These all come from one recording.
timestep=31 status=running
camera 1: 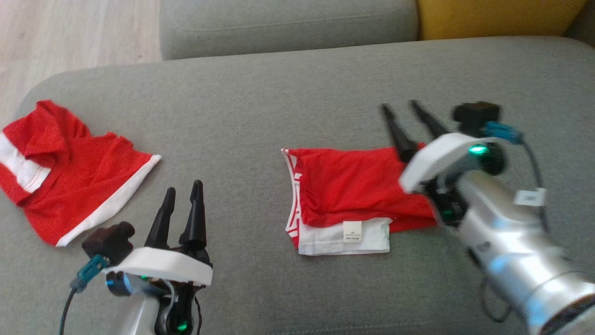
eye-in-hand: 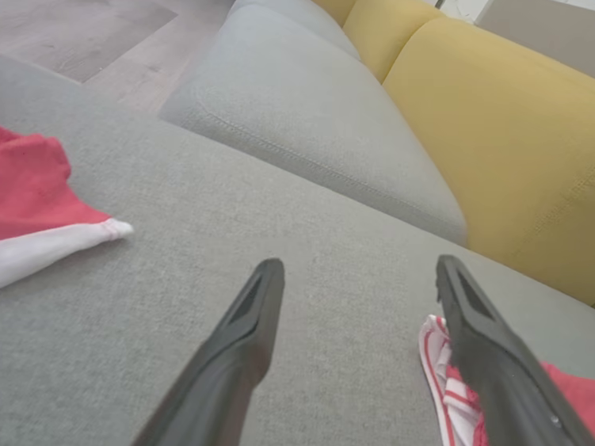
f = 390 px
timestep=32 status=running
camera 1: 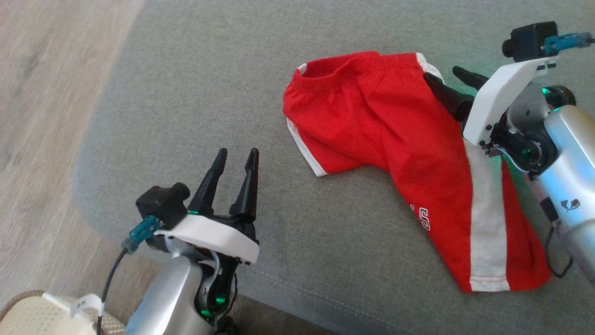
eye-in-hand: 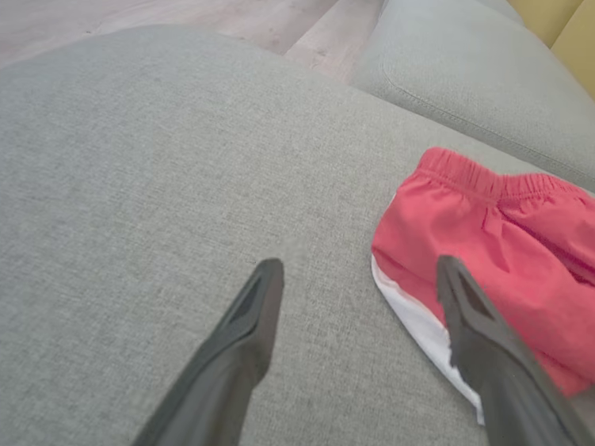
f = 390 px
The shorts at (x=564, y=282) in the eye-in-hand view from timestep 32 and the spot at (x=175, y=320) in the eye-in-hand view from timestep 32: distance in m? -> approximately 0.179 m
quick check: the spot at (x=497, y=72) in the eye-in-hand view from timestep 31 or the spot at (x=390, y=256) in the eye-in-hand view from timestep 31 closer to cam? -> the spot at (x=390, y=256) in the eye-in-hand view from timestep 31
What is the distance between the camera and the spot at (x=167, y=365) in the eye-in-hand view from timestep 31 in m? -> approximately 0.193 m
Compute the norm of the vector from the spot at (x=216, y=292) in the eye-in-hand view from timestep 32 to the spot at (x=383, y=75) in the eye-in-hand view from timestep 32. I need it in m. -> approximately 0.500 m
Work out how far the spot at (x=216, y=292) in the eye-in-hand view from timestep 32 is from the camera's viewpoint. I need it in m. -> approximately 0.178 m
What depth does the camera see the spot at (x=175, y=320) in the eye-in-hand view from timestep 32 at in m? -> approximately 0.167 m
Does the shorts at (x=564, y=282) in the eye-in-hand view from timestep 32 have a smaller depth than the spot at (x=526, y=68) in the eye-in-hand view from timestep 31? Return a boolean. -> true
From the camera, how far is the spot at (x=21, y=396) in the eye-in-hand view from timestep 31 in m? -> approximately 0.162 m
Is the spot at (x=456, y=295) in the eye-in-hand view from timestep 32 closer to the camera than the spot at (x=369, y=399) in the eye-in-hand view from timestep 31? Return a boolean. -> true
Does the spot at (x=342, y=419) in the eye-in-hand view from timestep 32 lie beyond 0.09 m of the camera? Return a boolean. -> true
